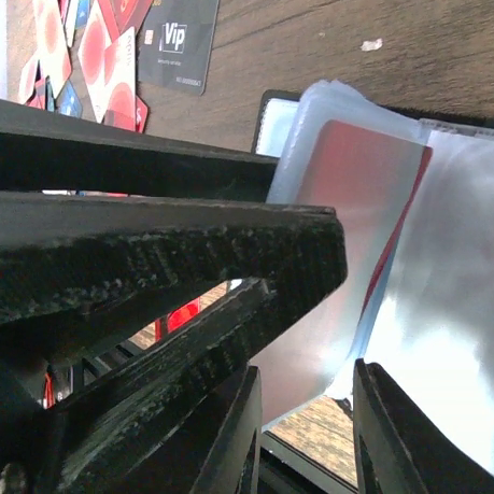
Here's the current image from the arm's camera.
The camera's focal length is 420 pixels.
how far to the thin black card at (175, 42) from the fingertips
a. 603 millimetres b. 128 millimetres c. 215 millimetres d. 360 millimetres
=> c.
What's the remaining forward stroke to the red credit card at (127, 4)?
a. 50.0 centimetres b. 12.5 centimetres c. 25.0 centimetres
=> c.
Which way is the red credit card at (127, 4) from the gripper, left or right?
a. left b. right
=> a.
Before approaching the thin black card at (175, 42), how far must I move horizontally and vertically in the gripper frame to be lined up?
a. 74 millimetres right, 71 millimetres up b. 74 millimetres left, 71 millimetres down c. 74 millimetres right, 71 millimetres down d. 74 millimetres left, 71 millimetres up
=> d.
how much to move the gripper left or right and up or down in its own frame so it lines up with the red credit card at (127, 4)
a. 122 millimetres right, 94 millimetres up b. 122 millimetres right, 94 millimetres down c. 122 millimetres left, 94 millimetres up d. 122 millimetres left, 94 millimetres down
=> c.
